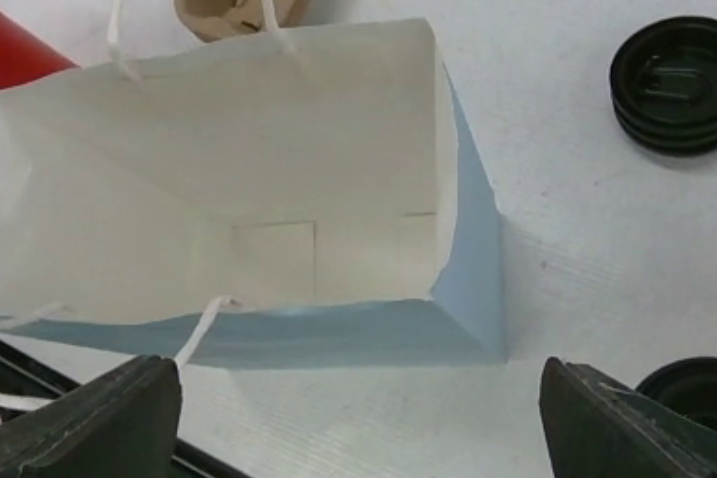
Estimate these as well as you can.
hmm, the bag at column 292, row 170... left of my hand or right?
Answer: Left.
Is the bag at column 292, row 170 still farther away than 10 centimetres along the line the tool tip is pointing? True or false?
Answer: True.
